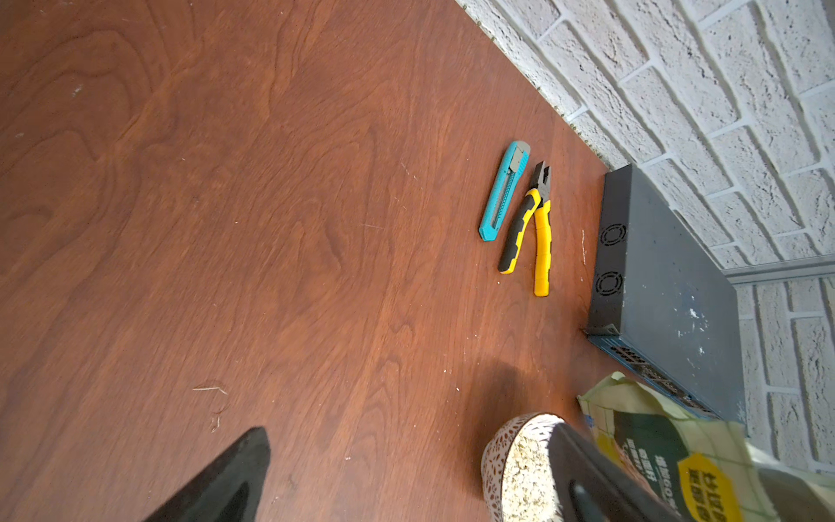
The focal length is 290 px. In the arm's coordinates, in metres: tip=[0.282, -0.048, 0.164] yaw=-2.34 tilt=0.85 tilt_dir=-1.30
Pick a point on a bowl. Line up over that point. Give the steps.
Bowl: pixel (494, 456)
Where the gripper would land: (310, 382)
Offset right in the image: about 0.149 m
Offset up in the image: about -0.060 m
Image right, in the arm's axes = (cos(yaw), sin(yaw)) = (cos(-2.34), sin(-2.34)) = (-0.696, -0.718)
Image up, in the arm's axes = (-sin(yaw), cos(yaw)) = (0.718, -0.696)
Move = offset right * image right + offset up * image up = 0.149 * (-0.696, -0.718) + (-0.060) * (0.718, -0.696) = (-0.147, -0.065) m
Target = tip + move = (0.282, -0.048) + (-0.147, -0.065) = (0.135, -0.113) m
Distance to move = sqrt((-0.147)^2 + (-0.065)^2) = 0.161 m
Lined up before moving (within 0.02 m)? 0.161 >= 0.02, so no
